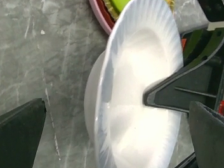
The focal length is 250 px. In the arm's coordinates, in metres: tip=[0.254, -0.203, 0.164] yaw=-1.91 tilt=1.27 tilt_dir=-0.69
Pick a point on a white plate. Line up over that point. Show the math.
White plate: at (140, 106)
Going straight down, the gripper lands at: (111, 106)
Gap right in the picture ~ 0.093 m
Gap up in the picture ~ 0.012 m
Picture right, in the arm's axes = (cos(yaw), sin(yaw)) = (cos(-1.91), sin(-1.91)) = (-0.333, -0.943)
Picture up, in the arm's axes = (-sin(yaw), cos(yaw)) = (0.943, -0.333)
Move = gap right * picture right + gap up * picture up = 0.093 * (-0.333, -0.943) + 0.012 * (0.943, -0.333) = (-0.020, -0.092) m
New position = tip + move = (0.254, -0.203) + (-0.020, -0.092) = (0.234, -0.295) m
Distance to move = sqrt((-0.020)**2 + (-0.092)**2) = 0.094 m
Lined up before moving (within 0.02 m)? 0.094 >= 0.02, so no
